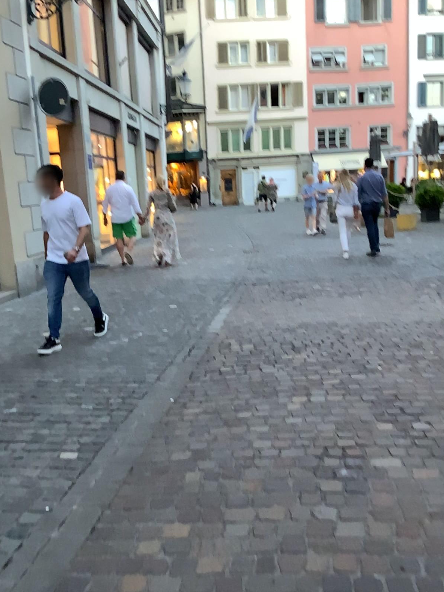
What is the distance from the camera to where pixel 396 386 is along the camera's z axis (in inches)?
151

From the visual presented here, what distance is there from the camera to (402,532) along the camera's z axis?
7.32ft

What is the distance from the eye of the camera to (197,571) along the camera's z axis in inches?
82.6

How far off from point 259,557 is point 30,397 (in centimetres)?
241

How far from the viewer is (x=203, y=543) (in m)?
2.26

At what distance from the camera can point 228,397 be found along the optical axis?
3.84 metres

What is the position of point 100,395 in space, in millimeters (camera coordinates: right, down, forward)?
(-834, 681, 4074)

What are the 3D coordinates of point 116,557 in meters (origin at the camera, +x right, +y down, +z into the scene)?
(-0.39, 0.97, 2.22)

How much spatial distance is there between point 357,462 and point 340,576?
86 cm

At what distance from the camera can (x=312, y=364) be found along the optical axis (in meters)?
4.39

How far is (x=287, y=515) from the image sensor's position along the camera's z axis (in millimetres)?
2399

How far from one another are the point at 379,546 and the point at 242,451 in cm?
101

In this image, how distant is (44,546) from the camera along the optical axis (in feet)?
7.70

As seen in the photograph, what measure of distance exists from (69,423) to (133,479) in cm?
89

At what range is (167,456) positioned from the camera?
3.09 m

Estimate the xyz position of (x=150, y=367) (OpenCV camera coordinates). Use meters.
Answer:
(-0.56, 0.56, 4.64)
